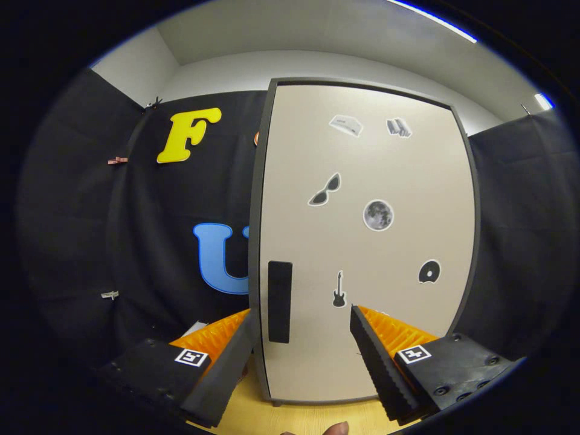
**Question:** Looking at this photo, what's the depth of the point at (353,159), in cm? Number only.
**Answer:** 26.4

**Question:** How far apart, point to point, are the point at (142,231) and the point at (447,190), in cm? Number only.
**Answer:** 105.5

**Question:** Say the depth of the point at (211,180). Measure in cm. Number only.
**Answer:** 72.9

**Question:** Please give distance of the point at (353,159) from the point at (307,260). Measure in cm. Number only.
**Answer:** 17.7

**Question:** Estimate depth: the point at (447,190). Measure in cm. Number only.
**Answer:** 25.0

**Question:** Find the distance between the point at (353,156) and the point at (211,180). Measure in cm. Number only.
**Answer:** 61.8

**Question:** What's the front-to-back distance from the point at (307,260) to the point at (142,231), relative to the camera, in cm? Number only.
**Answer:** 46.0

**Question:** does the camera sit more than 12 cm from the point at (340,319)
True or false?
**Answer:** True.

